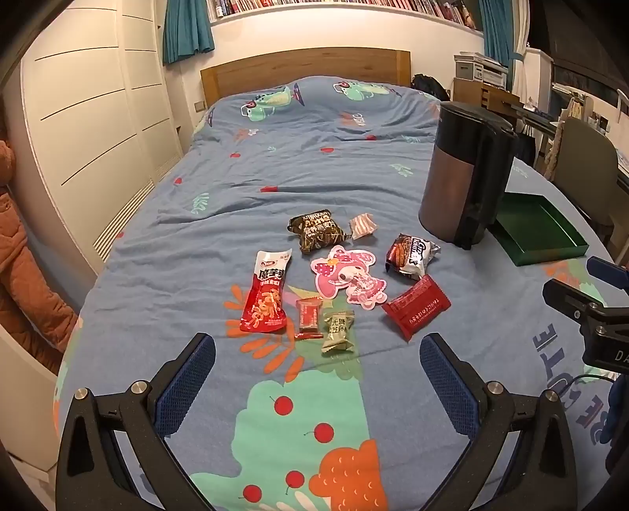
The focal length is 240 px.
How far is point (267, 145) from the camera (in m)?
0.845
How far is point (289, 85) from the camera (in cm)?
110.3
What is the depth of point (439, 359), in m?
0.082
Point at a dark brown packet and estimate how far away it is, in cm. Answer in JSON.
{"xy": [317, 232], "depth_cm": 37.8}
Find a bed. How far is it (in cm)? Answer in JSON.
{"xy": [275, 173], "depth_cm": 61.5}
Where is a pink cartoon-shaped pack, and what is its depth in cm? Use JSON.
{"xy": [346, 277], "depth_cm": 33.5}
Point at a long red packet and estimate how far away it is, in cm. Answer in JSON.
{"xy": [266, 293], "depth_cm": 33.2}
